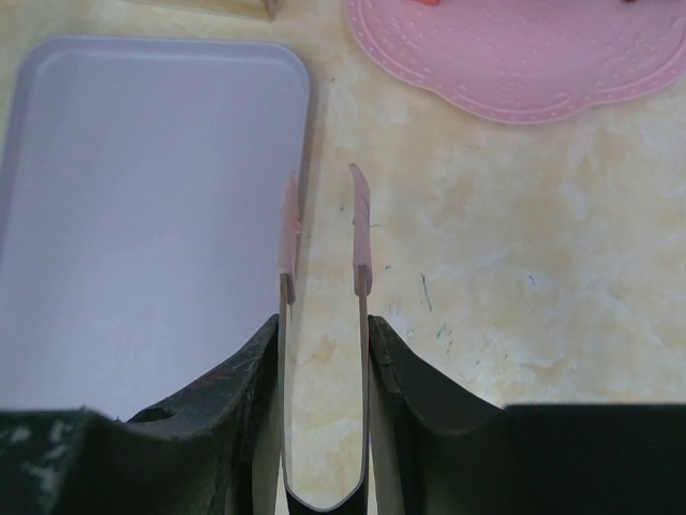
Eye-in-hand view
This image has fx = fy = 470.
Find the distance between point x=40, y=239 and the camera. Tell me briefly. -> Around 331 millimeters.
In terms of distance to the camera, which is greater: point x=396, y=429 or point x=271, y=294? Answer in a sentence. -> Point x=271, y=294 is further.
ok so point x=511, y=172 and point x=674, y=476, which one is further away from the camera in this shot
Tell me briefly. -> Probably point x=511, y=172.
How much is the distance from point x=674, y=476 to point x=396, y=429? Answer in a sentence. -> The distance is about 52 millimeters.
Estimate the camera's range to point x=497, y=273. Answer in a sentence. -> It's roughly 295 millimeters from the lens.
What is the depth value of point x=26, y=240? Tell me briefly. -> Close to 333 millimeters.
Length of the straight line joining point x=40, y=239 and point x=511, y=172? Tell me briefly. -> approx 332 millimeters
